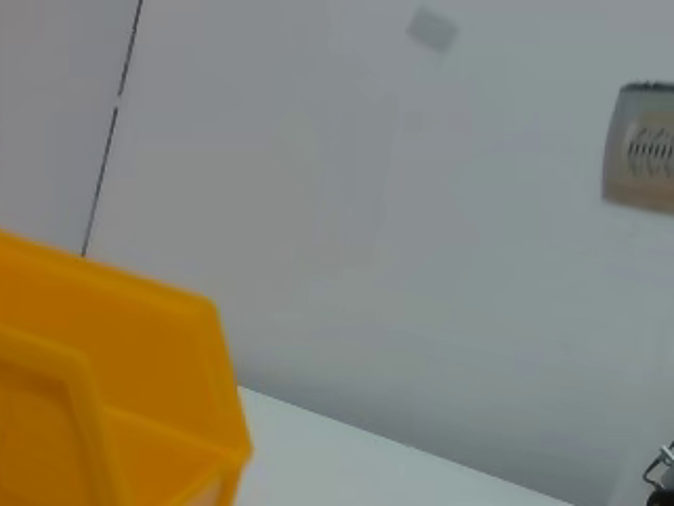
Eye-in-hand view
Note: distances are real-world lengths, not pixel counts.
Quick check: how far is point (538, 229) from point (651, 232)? 7.0 centimeters
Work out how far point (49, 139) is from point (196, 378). 31.1 centimeters
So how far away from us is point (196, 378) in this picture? 54.9 centimeters
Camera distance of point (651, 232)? 83.8 centimeters
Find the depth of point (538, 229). 84.9 centimeters
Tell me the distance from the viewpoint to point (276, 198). 87.5 centimeters
